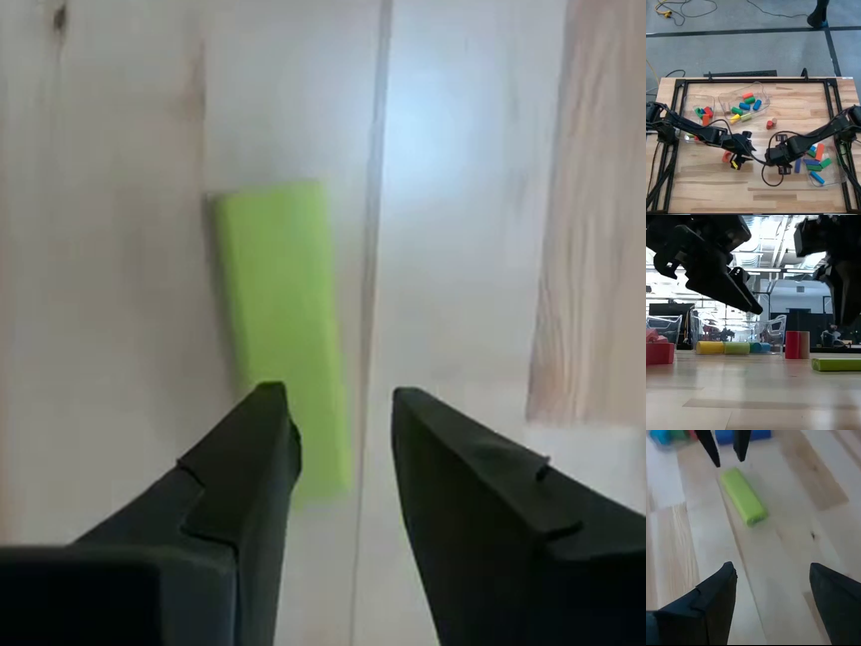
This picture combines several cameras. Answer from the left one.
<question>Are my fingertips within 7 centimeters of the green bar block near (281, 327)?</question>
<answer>Yes.</answer>
